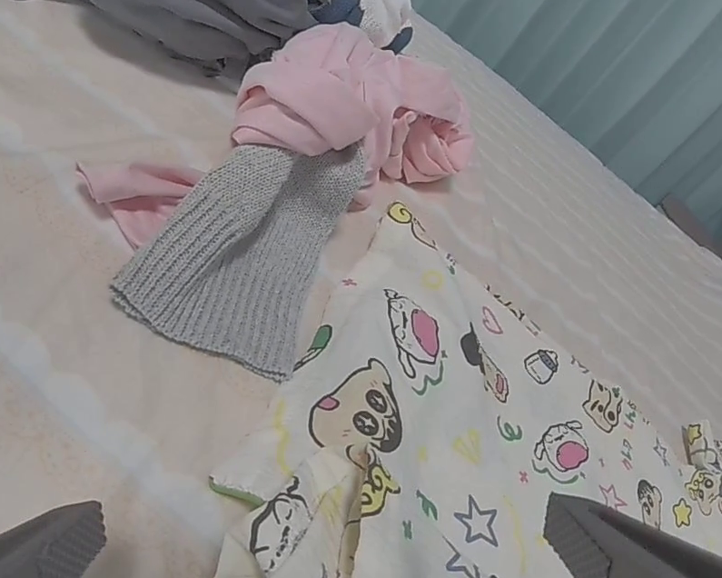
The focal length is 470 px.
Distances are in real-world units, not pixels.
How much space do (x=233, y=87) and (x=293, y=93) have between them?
0.168 m

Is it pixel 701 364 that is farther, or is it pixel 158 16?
pixel 701 364

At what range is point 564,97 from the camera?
1331mm

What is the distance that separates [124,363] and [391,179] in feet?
0.921

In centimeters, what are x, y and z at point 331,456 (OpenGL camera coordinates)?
(-1.1, -6.2, -16.8)

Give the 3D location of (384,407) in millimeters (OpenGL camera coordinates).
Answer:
(10, -51, -200)

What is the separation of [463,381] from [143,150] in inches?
8.80

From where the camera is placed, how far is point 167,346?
19.0cm

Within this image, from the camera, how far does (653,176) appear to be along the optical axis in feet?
4.705

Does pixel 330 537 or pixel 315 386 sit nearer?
pixel 330 537

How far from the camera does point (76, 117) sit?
236 millimetres

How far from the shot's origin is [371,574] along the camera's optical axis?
0.130 m

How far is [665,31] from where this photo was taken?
3.696ft

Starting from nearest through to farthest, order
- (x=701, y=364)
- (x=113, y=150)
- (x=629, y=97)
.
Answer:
1. (x=113, y=150)
2. (x=701, y=364)
3. (x=629, y=97)

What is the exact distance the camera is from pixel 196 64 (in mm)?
349

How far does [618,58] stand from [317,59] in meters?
1.336

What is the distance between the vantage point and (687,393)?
502 mm

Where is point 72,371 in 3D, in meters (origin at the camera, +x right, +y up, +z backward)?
(-0.109, -0.032, -0.159)

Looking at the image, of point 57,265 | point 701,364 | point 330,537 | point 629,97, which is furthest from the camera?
point 629,97

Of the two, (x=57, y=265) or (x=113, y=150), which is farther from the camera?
(x=113, y=150)

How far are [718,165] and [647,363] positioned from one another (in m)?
1.354

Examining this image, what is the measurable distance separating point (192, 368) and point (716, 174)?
5.931ft

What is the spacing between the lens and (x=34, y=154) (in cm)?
20.3
